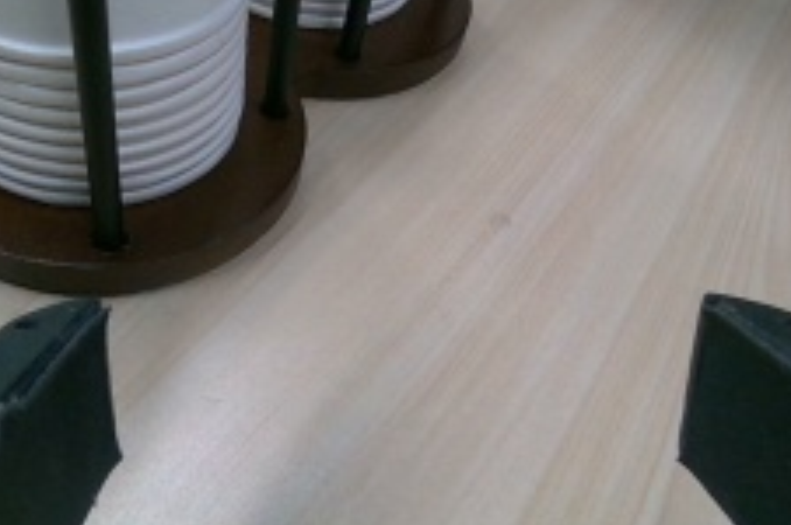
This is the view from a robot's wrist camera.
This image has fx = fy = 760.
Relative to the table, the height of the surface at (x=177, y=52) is 5.1 cm.
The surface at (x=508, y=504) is 0.0 cm above the table.
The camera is 15.1 cm above the table.
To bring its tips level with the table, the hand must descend 5.9 cm.
